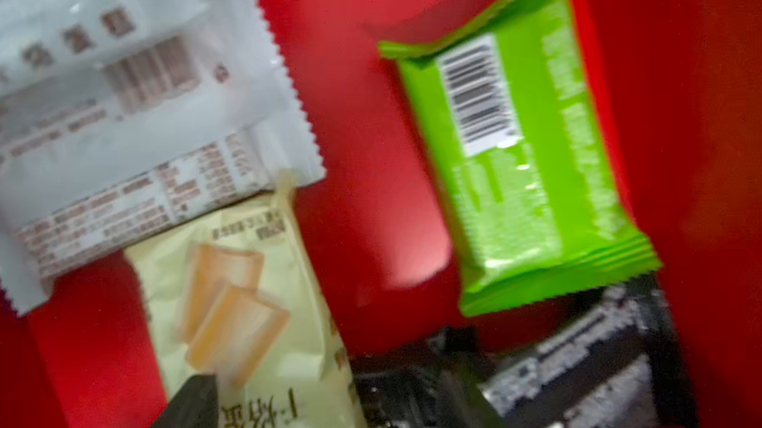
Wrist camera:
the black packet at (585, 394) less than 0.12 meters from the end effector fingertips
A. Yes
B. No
A

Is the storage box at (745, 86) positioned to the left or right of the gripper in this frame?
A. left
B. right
B

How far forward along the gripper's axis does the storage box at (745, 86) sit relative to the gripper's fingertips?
14 millimeters

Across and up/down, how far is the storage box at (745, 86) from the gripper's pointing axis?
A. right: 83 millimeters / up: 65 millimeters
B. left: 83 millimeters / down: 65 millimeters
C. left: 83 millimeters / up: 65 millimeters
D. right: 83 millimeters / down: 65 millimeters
A

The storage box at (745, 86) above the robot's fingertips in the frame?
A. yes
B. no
A

